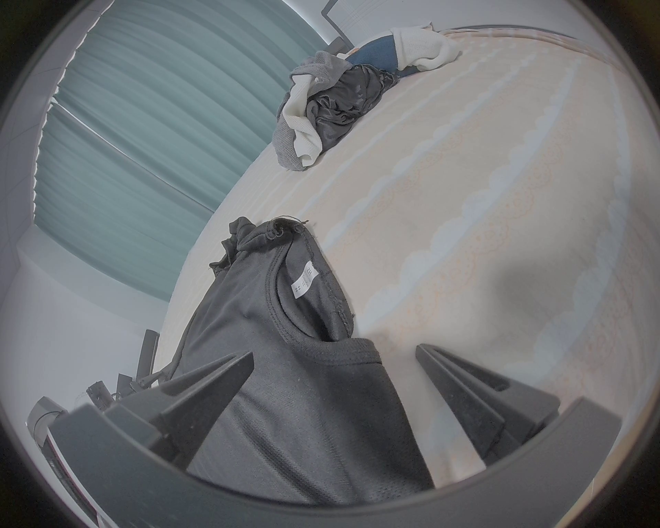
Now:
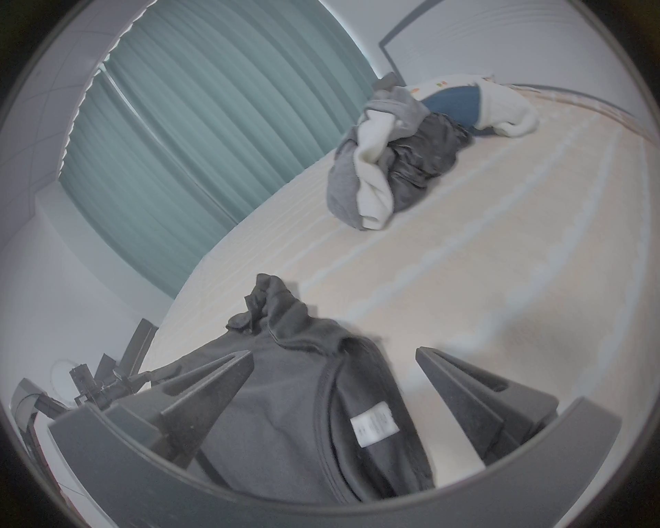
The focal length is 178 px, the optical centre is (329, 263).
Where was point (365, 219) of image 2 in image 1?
[302, 159]
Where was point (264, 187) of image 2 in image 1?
[233, 170]
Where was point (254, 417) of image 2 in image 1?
[233, 324]
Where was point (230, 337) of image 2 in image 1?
[215, 282]
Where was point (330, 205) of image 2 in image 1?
[279, 160]
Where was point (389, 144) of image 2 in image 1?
[311, 98]
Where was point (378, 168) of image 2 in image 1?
[305, 118]
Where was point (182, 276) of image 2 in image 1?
[174, 278]
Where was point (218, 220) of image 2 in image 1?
[196, 214]
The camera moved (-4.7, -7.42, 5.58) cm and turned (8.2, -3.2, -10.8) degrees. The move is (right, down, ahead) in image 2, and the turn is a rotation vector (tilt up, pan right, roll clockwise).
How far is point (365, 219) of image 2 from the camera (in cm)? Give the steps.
Match in image 1: (302, 159)
Lens distortion: too large to triangulate
Estimated depth ≈ 23.1 cm
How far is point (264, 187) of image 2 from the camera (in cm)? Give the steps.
Match in image 1: (233, 170)
Lens distortion: too large to triangulate
Estimated depth ≈ 138.5 cm
